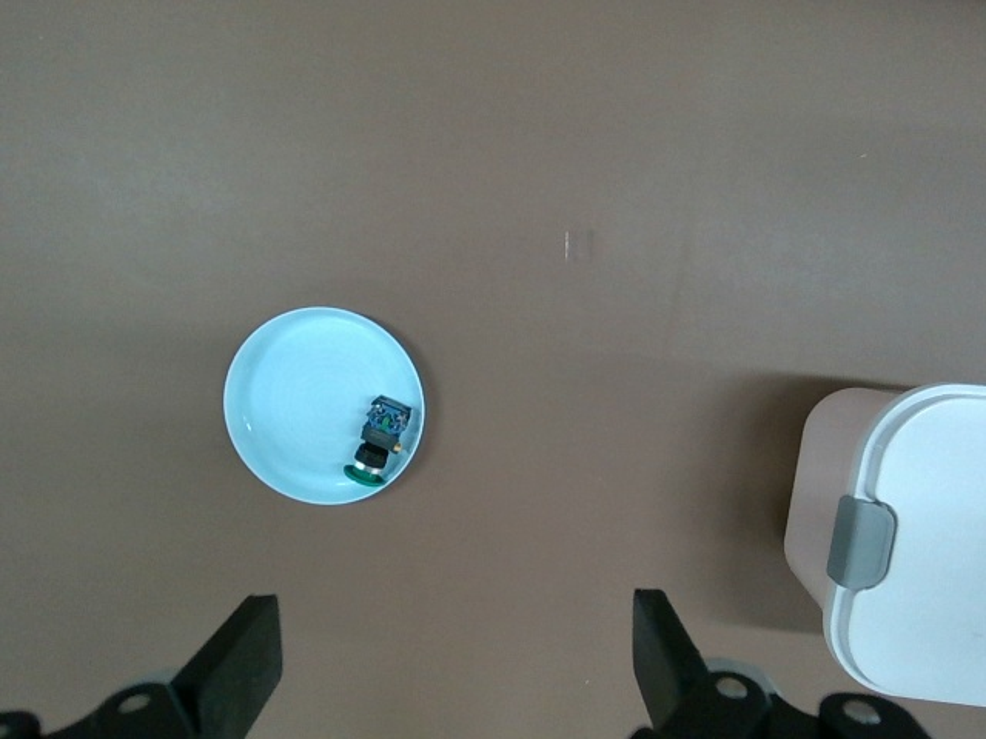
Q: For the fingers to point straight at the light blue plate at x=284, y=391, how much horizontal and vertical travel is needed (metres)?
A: Left by 0.191 metres; up by 0.012 metres
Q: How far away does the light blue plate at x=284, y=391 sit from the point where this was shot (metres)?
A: Around 0.560 metres
